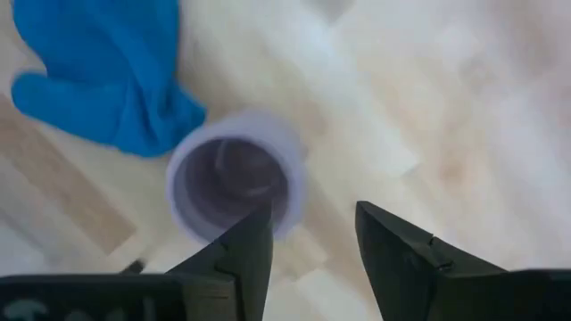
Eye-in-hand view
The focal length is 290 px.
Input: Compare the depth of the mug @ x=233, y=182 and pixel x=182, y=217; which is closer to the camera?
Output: Pixel x=182, y=217
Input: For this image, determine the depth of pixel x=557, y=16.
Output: 9.7 in
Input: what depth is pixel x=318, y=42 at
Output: 10.0 in
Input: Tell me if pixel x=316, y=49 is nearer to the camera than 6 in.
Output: No
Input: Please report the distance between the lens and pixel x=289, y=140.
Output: 10.7 in
